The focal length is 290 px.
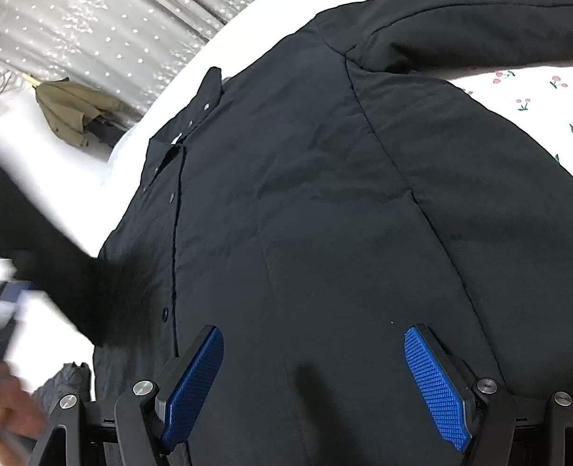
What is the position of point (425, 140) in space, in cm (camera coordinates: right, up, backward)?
(7.2, 5.0, -13.6)

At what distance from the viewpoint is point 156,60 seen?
73.11 inches

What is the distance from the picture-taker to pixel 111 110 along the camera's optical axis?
1.937 metres

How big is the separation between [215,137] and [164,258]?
15.6 centimetres

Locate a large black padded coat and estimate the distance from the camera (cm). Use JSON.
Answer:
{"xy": [361, 227], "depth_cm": 15.0}

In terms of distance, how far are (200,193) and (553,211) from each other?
0.300 meters

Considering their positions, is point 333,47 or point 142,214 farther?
point 142,214

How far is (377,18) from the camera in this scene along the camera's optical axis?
0.211m

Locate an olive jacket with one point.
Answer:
(69, 108)

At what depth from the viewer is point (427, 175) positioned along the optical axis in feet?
0.427

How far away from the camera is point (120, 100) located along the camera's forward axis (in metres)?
2.011

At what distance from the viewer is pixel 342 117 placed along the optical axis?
18.8 centimetres

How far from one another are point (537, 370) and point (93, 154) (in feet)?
9.026

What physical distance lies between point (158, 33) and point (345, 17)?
2.196 metres

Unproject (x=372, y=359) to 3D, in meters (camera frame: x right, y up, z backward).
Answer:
(0.039, -0.058, -0.119)

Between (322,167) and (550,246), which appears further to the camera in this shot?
(322,167)

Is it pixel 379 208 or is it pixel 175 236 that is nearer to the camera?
pixel 379 208

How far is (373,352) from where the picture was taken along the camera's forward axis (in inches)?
4.75

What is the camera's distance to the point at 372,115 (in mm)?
169
